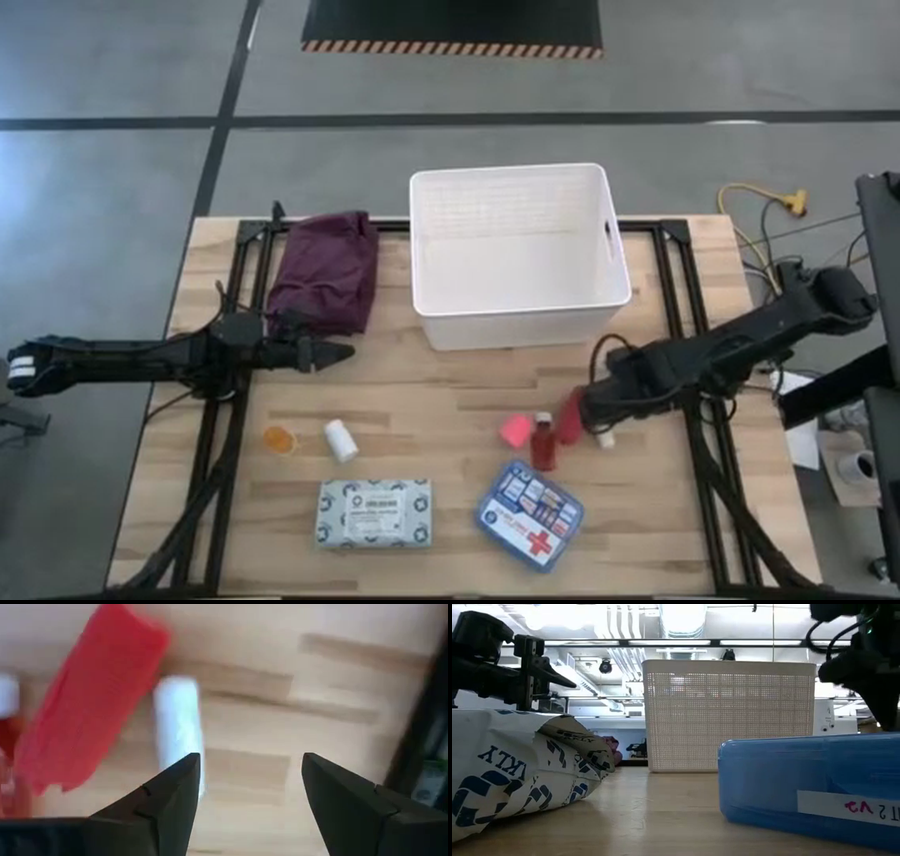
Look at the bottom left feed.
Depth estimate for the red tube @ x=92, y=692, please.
About 134 millimetres
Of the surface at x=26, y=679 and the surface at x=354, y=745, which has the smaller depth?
The surface at x=26, y=679
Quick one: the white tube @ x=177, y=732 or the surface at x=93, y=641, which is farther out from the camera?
The white tube @ x=177, y=732
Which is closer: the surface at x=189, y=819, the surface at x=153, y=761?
The surface at x=189, y=819
